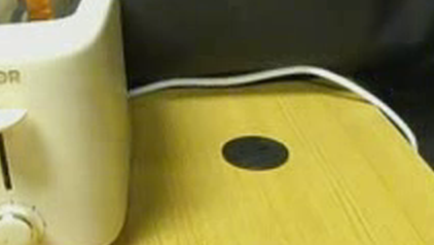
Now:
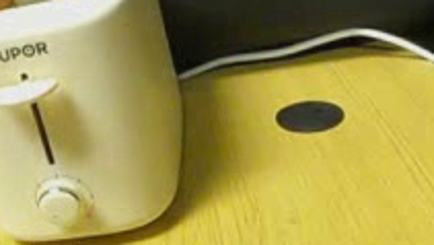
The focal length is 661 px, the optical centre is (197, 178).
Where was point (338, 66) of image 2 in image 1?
[284, 101]
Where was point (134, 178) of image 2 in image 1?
[87, 208]
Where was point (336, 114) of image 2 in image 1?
[281, 152]
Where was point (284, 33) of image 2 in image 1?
[236, 63]
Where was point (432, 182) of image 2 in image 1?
[370, 232]
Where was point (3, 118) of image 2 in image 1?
out of view
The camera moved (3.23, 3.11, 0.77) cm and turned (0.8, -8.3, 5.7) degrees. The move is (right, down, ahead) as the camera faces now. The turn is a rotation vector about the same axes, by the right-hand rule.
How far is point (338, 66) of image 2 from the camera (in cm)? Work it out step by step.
In image 1: (284, 101)
Lens distortion: too large to triangulate
Depth ≈ 62.1 cm
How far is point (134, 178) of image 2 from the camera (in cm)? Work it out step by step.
In image 1: (87, 208)
Lens distortion: small
With the camera's turn undone = (87, 208) rotated by (-0.8, 8.3, -5.7) degrees = (187, 223)
Shift in x = 187 - 134 = 53 px
Pixels from centre = 187 - 197 = -10 px
Depth = (focal length × move right - pixels from centre × move ahead) / shift = (661 × 3.23 - (-10) × 0.77) / 53 = (2135.03 - (-7.7)) / 53 = 2142.73 / 53 = 40.4 cm
